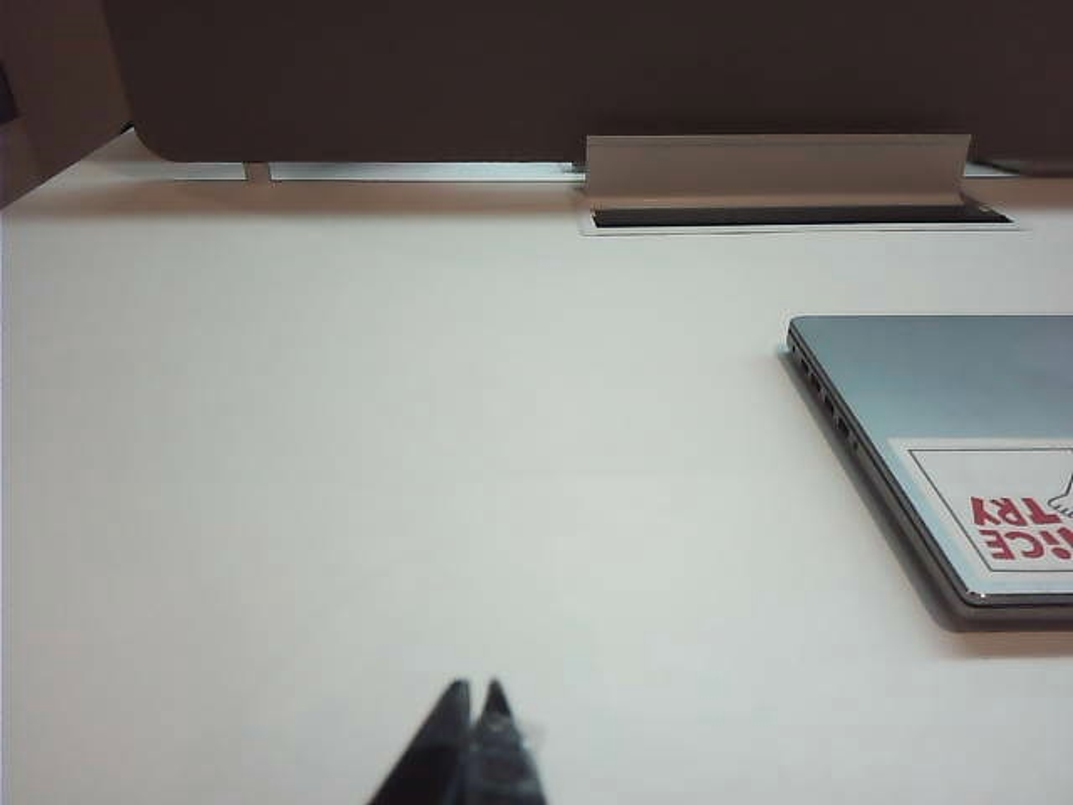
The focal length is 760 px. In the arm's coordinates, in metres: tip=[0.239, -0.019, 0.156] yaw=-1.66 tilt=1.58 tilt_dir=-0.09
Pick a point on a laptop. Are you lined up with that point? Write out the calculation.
Laptop: at (939, 386)
Going straight down, the gripper lands: below the picture
Offset right in the picture: about 0.208 m
Offset up in the picture: about 0.288 m
Picture right, in the arm's axes = (cos(yaw), sin(yaw)) = (cos(-1.66), sin(-1.66)) = (-0.089, -0.996)
Picture up, in the arm's axes = (-sin(yaw), cos(yaw)) = (0.996, -0.089)
Move = offset right * picture right + offset up * picture up = 0.208 * (-0.089, -0.996) + 0.288 * (0.996, -0.089) = (0.268, -0.233) m
New position = tip + move = (0.239, -0.019) + (0.268, -0.233) = (0.507, -0.252) m
Distance to move = sqrt(0.268^2 + (-0.233)^2) = 0.355 m
Lined up (within 0.02 m)? 0.355 >= 0.02, so no
